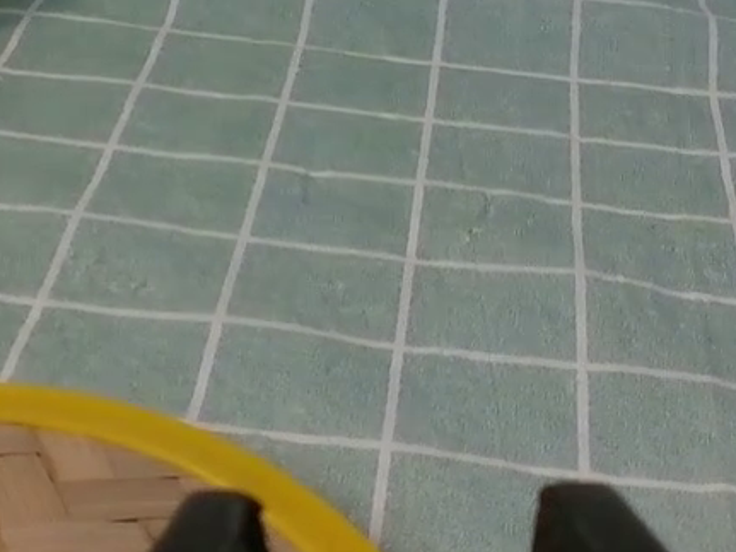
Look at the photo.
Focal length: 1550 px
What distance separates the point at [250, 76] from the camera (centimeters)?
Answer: 48.7
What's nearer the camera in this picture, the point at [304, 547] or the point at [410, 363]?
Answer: point at [304, 547]
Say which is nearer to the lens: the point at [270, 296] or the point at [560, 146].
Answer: point at [270, 296]
